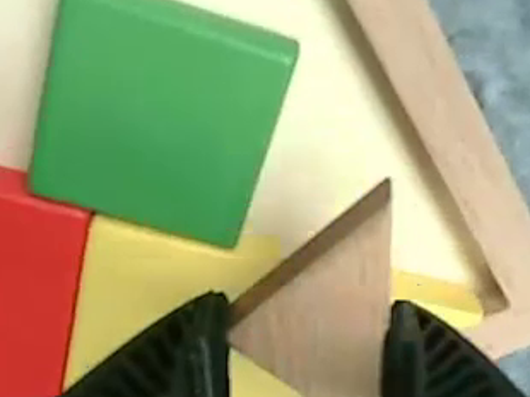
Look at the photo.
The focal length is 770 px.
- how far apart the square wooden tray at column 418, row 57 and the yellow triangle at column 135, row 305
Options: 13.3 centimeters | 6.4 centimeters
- 6.4 centimeters
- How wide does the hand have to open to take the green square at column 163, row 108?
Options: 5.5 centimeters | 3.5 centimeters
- 3.5 centimeters
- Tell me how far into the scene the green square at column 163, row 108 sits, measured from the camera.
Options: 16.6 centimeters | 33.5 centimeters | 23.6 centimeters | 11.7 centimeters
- 11.7 centimeters
